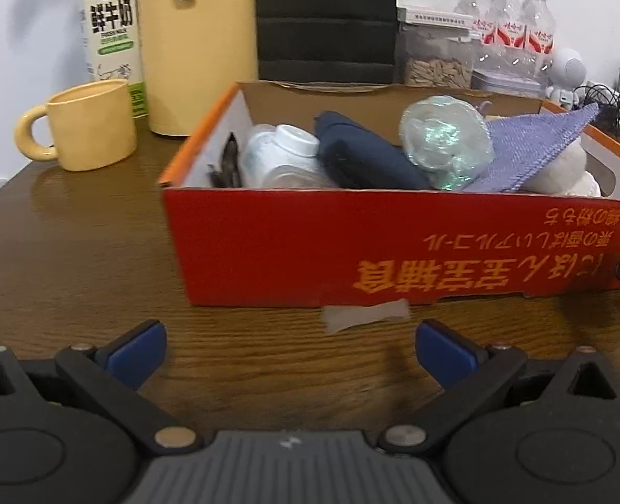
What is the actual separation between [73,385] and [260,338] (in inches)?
4.65

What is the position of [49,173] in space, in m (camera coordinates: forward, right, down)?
(0.353, -0.282, -0.082)

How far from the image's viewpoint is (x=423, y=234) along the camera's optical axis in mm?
173

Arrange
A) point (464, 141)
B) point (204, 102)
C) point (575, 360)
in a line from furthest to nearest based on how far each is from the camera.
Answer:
point (204, 102) → point (464, 141) → point (575, 360)

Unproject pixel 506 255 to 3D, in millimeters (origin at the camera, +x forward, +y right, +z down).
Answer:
(183, 101, 3)

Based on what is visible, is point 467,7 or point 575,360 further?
point 467,7

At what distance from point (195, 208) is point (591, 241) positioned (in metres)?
0.21

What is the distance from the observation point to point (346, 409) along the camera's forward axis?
0.16m

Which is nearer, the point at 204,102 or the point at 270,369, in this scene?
the point at 270,369

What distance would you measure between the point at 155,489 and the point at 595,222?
22.3 centimetres

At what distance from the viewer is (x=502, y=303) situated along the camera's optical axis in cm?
20.5

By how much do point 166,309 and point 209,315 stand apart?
2.5 centimetres

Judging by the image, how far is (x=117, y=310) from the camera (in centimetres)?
20.1

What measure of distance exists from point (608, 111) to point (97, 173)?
32.94 inches

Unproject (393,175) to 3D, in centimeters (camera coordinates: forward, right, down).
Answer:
(18.5, 4.0, -3.6)

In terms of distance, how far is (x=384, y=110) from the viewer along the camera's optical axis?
1.185 feet

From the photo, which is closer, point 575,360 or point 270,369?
point 575,360

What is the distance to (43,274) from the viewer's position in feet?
0.72

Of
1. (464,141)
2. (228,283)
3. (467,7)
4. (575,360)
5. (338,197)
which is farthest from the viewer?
(467,7)

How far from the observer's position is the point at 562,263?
190 millimetres

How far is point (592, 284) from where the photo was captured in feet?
0.67

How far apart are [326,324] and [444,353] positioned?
0.276 ft

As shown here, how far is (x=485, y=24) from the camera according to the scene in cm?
52.1
